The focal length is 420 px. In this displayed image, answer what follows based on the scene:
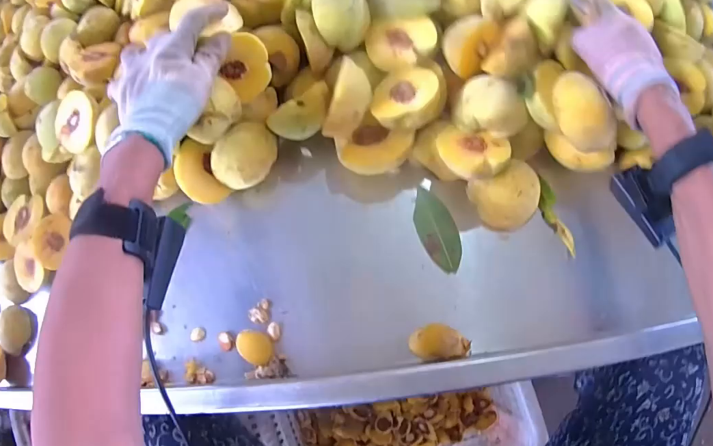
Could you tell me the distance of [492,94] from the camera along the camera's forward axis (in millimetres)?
329

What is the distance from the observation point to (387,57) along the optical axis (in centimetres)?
37.1

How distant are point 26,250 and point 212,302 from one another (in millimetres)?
260

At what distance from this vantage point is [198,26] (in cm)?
30.4

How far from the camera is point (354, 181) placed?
15.96 inches

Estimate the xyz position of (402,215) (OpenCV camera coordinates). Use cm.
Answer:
(4.4, -0.7, 40.3)

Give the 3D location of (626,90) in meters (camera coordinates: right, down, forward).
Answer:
(0.203, -0.111, 0.265)

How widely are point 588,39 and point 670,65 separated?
13.7cm

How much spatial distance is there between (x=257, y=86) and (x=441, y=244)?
214 millimetres

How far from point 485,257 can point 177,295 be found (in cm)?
30.0

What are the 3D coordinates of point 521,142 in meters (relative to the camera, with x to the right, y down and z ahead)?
(0.150, -0.078, 0.363)

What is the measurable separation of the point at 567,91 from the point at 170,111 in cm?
30.2

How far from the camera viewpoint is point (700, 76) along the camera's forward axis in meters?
0.313

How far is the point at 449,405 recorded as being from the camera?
0.599 metres

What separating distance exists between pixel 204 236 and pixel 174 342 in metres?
0.108

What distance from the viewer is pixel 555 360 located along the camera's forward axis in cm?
27.5

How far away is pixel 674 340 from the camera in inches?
10.75

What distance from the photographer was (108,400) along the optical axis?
0.179m
